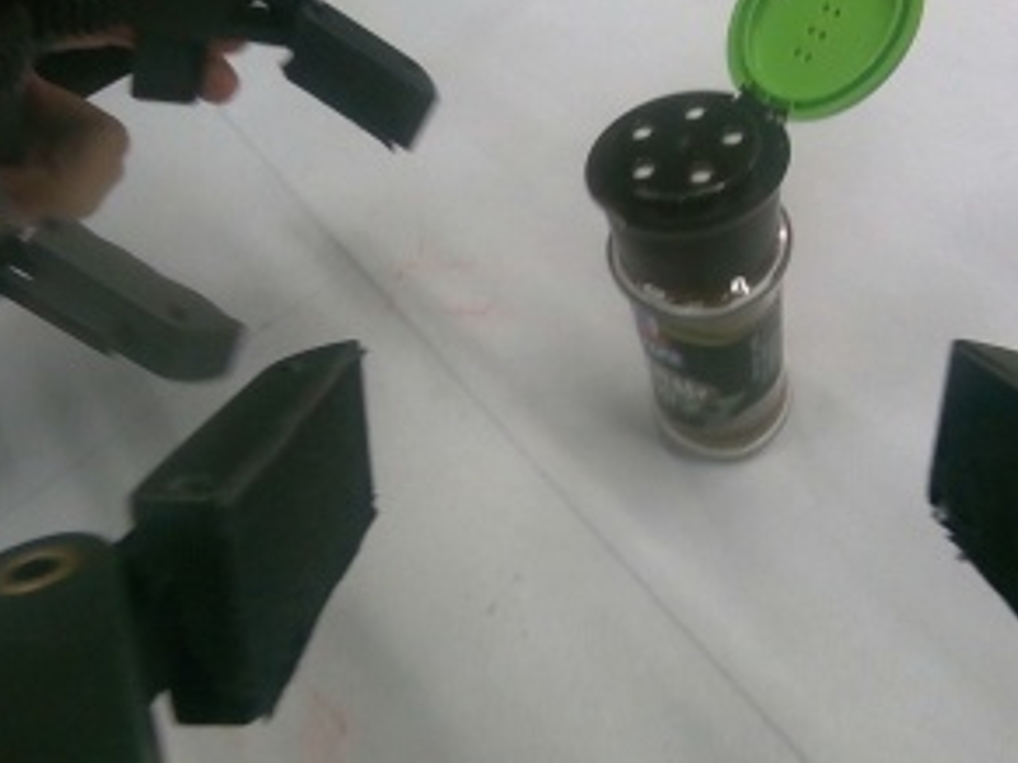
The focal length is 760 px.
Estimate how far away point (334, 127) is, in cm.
36.4
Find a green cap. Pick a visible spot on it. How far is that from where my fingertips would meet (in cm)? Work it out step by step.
Where the fingertips would meet: at (643, 386), depth ≈ 11.2 cm
Green cap: at (827, 8), depth ≈ 15.4 cm
Forward = object depth − fingertip depth = 15.4 − 11.2 = 4.2 cm
Right of the fingertips ≈ 4.1 cm
Down from the fingertips ≈ -7.4 cm
Straight-line distance = √(forward² + right² + down²) = √(4.2² + 4.1² + (-7.4)²) = 9.4 cm
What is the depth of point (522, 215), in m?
0.303
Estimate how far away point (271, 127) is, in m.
0.375
